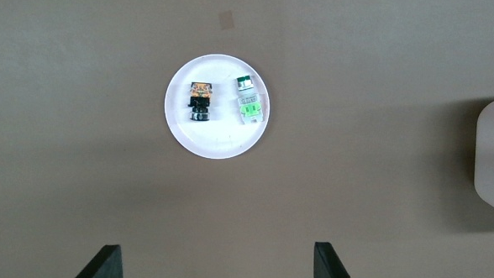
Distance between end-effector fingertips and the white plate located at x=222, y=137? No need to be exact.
17 inches
